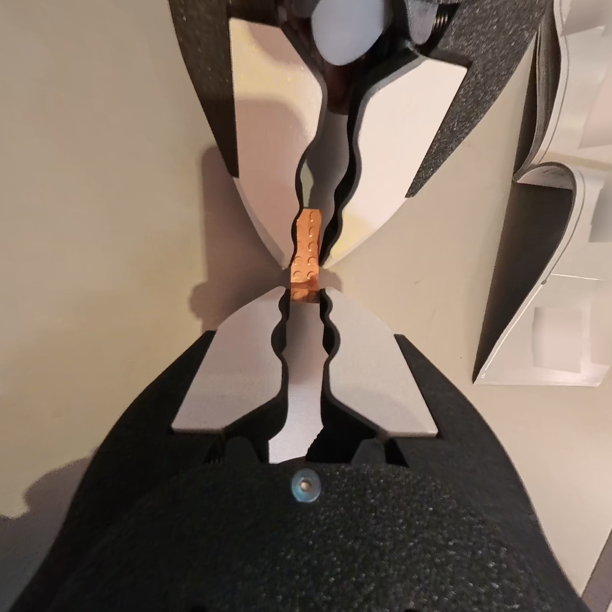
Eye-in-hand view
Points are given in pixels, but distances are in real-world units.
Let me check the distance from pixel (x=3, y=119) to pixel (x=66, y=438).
About 18.6 cm.
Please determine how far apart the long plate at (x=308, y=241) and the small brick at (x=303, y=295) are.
About 3.1 cm.
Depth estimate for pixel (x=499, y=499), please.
About 5.2 cm.
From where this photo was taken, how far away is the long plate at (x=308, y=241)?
About 14.3 cm.
